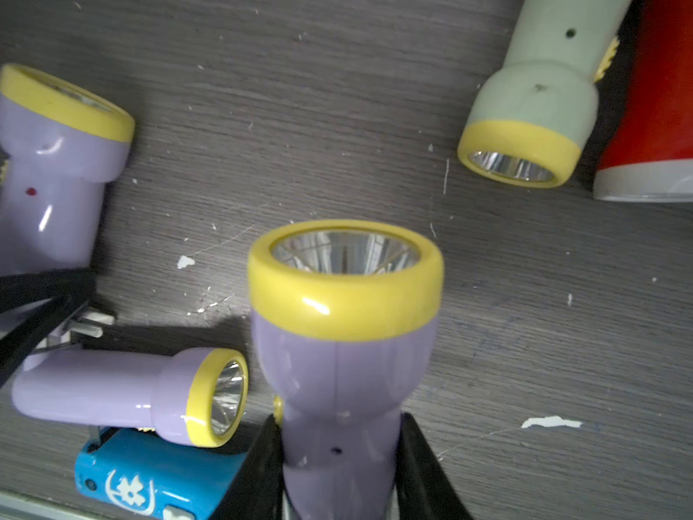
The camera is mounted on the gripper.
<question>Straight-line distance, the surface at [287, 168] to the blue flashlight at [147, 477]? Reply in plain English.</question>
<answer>Measured in 3D, the distance from the surface at [287, 168] to the blue flashlight at [147, 477] is 18 cm.</answer>
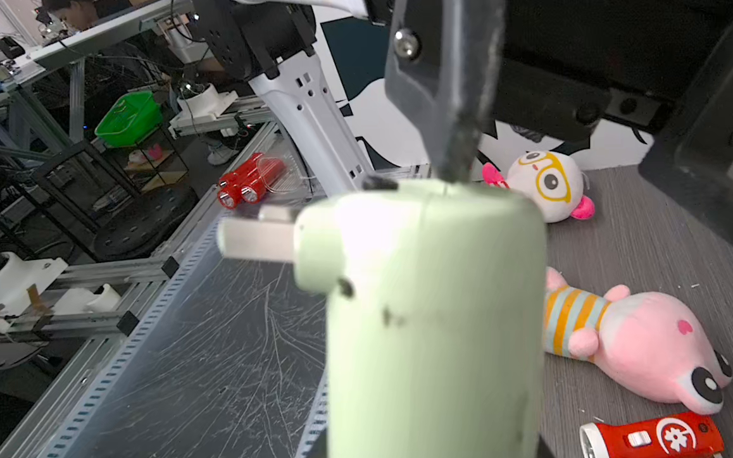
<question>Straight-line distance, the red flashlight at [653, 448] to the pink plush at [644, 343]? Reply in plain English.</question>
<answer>Measured in 3D, the distance from the red flashlight at [653, 448] to the pink plush at [644, 343] is 8 cm.</answer>
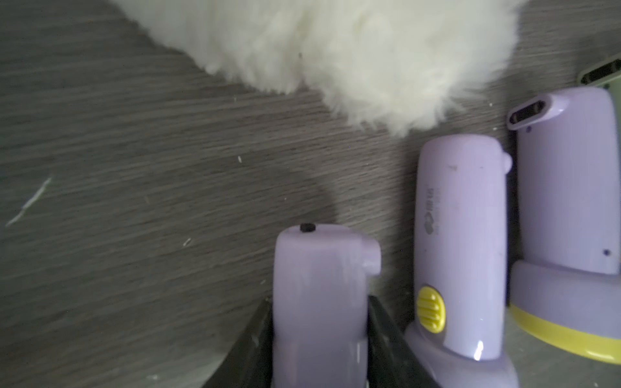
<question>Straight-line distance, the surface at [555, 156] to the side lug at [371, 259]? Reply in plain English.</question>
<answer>Measured in 3D, the distance from the surface at [555, 156] to the side lug at [371, 259] is 11 cm.</answer>
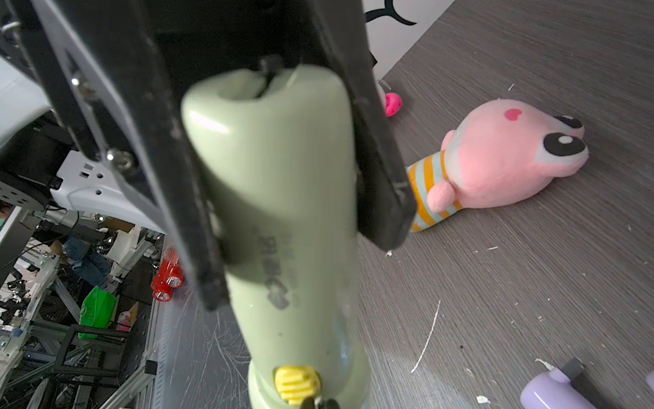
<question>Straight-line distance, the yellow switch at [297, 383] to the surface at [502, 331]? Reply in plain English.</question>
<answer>Measured in 3D, the distance from the yellow switch at [297, 383] to the surface at [502, 331] is 28 cm.</answer>
